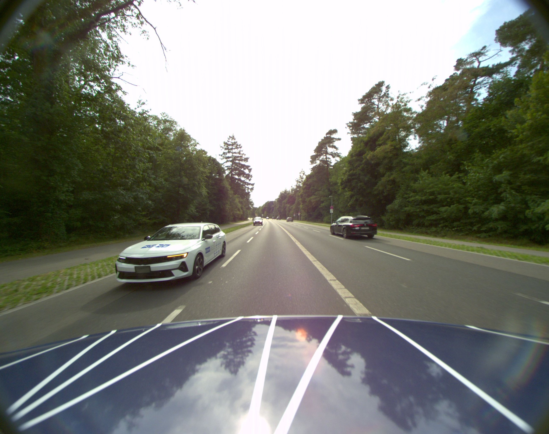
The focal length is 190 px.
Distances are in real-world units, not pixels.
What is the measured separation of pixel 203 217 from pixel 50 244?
2042 centimetres

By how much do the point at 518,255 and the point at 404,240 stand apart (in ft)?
15.1

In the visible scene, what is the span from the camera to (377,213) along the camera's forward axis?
26940 millimetres

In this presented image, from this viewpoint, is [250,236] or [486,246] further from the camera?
[250,236]

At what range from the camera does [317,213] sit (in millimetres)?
56002

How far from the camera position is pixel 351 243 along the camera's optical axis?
36.0 feet

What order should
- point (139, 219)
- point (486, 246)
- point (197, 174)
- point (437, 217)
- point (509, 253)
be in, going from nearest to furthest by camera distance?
1. point (509, 253)
2. point (486, 246)
3. point (437, 217)
4. point (139, 219)
5. point (197, 174)

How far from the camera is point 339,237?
13.7 metres

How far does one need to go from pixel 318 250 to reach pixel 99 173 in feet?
53.3

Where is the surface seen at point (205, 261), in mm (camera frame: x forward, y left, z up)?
(5599, 2023, -1215)

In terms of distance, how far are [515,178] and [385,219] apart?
11536mm

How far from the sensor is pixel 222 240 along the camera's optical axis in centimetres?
750

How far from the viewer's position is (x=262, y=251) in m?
9.61

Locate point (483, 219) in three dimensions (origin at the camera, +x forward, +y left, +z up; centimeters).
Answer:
(1245, -1341, -4)

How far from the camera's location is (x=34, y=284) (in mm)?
5036

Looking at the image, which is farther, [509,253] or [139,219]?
[139,219]

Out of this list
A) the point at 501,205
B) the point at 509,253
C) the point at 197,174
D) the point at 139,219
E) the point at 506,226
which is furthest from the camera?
the point at 197,174

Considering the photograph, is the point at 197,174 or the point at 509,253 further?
the point at 197,174

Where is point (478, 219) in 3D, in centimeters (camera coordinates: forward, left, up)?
(1317, -1385, 1)

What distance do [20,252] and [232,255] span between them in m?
10.9

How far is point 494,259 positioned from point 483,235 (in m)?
7.89

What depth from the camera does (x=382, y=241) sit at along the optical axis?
11.1m

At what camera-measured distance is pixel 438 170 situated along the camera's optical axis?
16592mm
